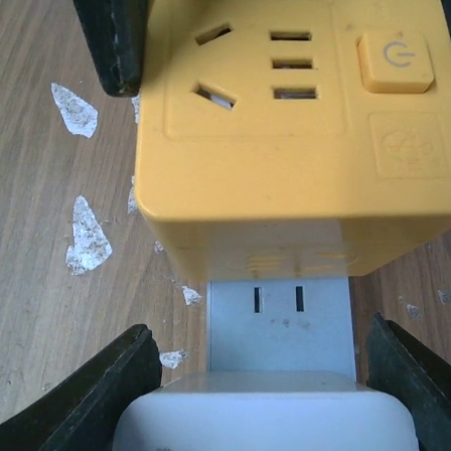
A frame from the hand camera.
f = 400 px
What's the distance between the gripper's fingertips and the grey power strip in centimeters? Round it. Return JSON. -> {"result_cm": 2}
